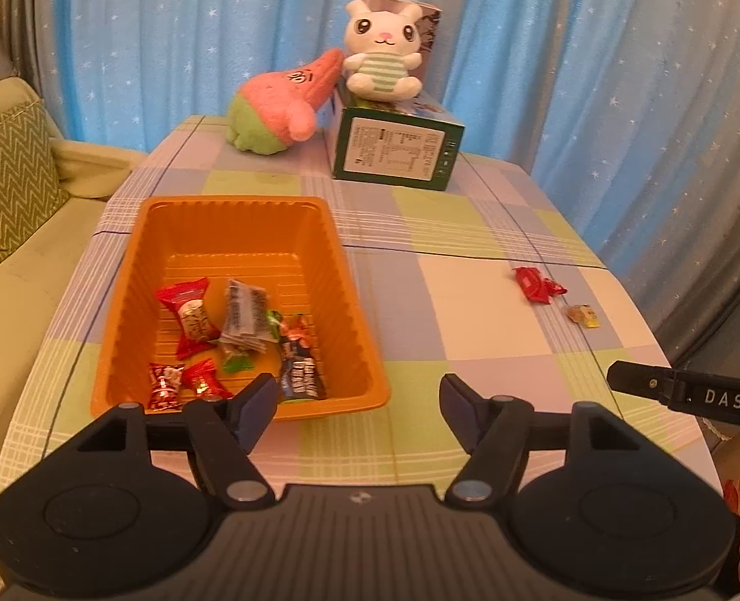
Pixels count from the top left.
Tell me how far into the scene the surface at 149,469 sits, measured from the camera. 6.0 cm
Quick one: depth of the surface at 406,303? 43.6 cm
The surface at 610,142 and the surface at 632,263: how much farther off is the second one? 27.1 cm
What's the distance between the surface at 632,263 and the surface at 406,303? 105.5 cm
Is it more than 21 cm from the camera to the surface at 451,443? Yes
Would you say the surface at 586,42 is behind the surface at 173,72, depth-wise, from the camera's view? No
Distance, the surface at 586,42 to the surface at 451,443? 92.3 cm
